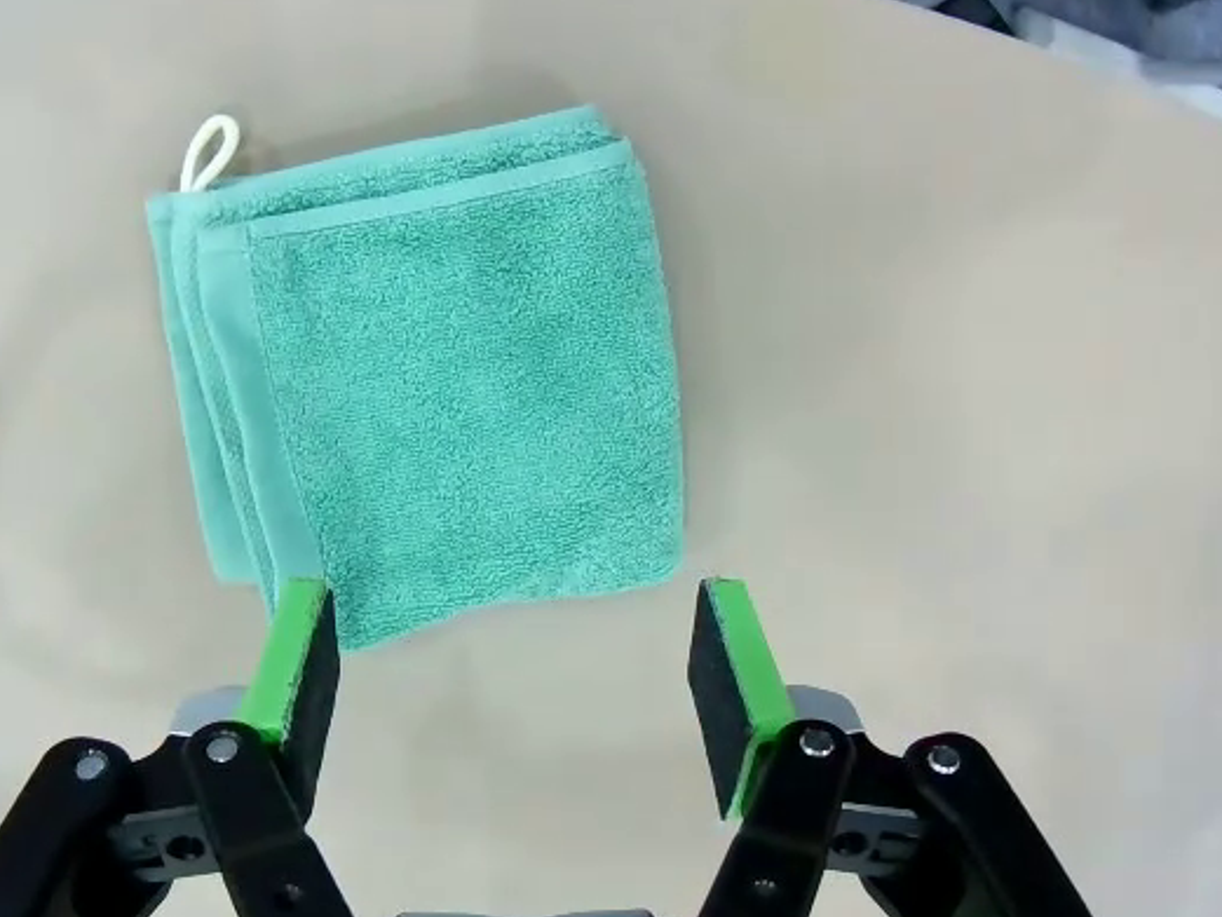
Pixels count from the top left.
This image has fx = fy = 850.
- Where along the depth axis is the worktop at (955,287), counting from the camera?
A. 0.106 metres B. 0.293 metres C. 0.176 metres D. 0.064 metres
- B
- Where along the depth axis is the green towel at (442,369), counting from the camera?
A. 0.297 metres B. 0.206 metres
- A
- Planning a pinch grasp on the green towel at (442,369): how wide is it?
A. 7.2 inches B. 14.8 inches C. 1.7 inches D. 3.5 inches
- A
